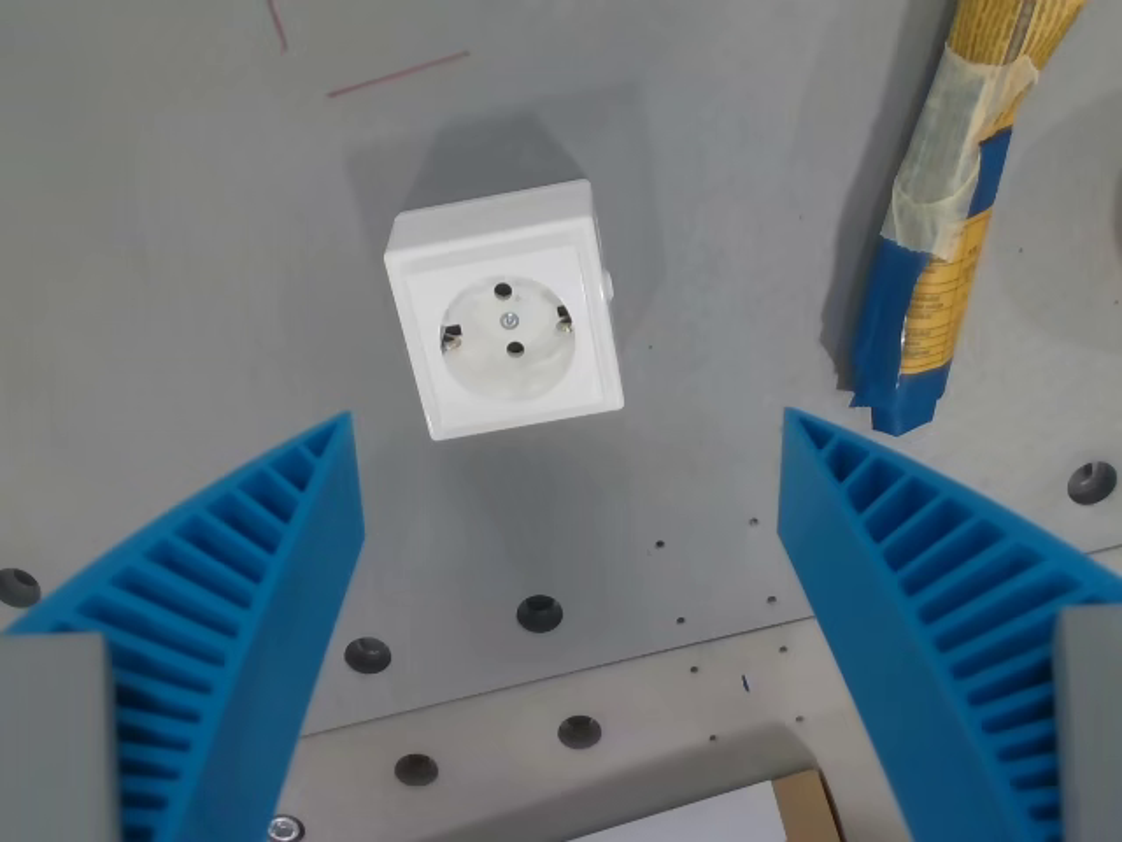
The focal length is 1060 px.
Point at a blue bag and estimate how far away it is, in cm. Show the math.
Position in the image: (947, 228)
Edges: (895, 184), (989, 218)
Size in the image = sqrt((989 - 895)^2 + (218 - 184)^2) = 100 px
Real size: about 3.0 cm
Depth = focal length * real size / size in the image = 1060 * 3.0 / 100 = 31.8 cm
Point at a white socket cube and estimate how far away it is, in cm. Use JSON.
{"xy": [507, 316], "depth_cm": 32.8}
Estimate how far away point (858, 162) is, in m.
0.34
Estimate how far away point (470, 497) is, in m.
0.39
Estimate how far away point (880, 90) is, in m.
0.33
